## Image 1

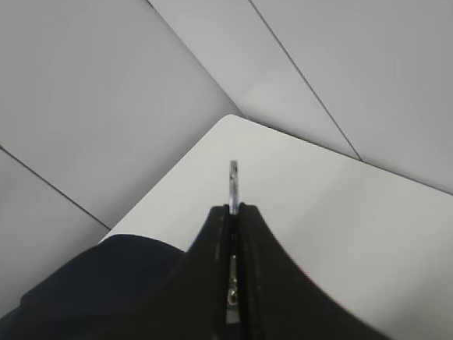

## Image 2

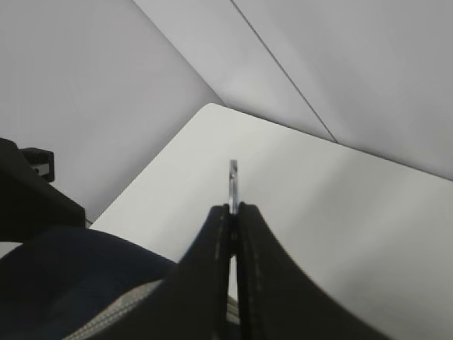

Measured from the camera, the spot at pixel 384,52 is 234 millimetres away.
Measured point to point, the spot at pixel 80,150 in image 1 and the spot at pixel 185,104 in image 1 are 224 millimetres apart.
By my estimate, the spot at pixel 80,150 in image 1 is 754 millimetres from the camera.
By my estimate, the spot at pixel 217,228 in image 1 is 100 millimetres from the camera.
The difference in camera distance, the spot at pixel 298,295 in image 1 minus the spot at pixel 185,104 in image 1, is -718 millimetres.
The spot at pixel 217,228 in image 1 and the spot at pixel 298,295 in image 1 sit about 33 millimetres from each other.
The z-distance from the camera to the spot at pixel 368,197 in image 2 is 339 millimetres.
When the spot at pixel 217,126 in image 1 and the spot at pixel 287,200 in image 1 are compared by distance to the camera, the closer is the spot at pixel 287,200 in image 1.
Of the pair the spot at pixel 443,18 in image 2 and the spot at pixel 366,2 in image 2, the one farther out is the spot at pixel 366,2 in image 2.
